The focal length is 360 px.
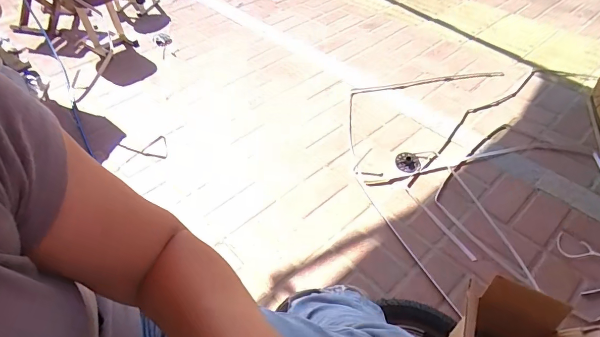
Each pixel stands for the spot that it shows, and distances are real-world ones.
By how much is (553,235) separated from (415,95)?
644mm

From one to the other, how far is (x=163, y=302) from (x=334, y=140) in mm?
959

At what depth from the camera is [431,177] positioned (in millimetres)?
1088

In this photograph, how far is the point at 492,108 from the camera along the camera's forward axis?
4.184 ft

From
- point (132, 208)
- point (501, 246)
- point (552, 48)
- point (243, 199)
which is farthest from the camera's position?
point (552, 48)

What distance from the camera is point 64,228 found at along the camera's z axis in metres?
0.28

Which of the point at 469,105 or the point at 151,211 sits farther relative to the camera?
the point at 469,105

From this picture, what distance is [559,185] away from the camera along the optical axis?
1.05 metres

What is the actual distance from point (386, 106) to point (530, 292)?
2.825ft

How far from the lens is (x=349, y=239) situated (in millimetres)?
964

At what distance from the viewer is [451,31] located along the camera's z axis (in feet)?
5.03

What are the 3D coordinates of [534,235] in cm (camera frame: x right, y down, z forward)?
(61.4, 17.6, 93.4)

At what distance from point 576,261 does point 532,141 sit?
42.8 centimetres

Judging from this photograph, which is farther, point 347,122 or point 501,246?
point 347,122

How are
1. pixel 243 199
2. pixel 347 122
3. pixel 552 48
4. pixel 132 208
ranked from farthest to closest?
1. pixel 552 48
2. pixel 347 122
3. pixel 243 199
4. pixel 132 208

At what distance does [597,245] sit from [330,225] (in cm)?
68.4

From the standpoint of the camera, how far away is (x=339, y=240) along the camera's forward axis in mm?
966

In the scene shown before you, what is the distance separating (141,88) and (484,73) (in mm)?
1367

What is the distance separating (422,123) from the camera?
4.013 feet

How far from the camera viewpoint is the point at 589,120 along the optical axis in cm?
119.4

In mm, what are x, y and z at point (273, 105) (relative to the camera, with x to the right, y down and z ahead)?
(-113, -274, 1551)

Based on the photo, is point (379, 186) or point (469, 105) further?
point (469, 105)

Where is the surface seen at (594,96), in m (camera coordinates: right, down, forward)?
(0.997, -0.244, 1.206)
